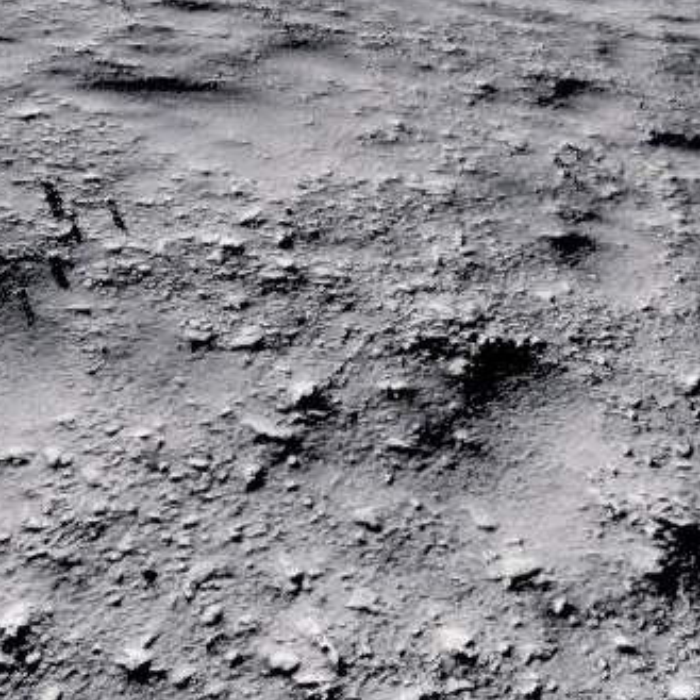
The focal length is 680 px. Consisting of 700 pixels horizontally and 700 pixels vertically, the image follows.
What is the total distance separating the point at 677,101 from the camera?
6578 millimetres

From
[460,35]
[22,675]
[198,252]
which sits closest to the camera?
[22,675]

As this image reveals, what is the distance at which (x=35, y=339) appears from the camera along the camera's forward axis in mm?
2474

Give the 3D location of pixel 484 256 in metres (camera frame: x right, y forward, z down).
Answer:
(0.64, 3.73, -0.46)

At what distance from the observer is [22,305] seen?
2.60 meters

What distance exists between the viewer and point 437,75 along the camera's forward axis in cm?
585

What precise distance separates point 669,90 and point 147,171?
5.04m

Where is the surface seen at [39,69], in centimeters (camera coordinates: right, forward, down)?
(-210, 445, -187)

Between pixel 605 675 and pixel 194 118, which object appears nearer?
pixel 605 675

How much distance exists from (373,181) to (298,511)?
248 centimetres

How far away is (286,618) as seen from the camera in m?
1.86

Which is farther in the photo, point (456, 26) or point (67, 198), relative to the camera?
point (456, 26)

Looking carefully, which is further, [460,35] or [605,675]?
[460,35]

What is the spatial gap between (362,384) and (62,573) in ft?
4.46

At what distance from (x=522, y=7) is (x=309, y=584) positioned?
7.83m

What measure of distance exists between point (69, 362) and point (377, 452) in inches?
46.8

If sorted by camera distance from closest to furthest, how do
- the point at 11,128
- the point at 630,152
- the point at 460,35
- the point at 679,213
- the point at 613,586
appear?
the point at 613,586 < the point at 11,128 < the point at 679,213 < the point at 630,152 < the point at 460,35

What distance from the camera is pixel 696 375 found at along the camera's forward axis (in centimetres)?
333

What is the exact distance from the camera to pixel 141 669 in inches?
64.4

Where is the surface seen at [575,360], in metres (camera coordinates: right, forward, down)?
(0.94, 3.20, 0.07)

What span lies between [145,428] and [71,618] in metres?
0.74

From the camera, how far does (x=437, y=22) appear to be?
23.2ft

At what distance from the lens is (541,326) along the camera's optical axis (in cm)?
335
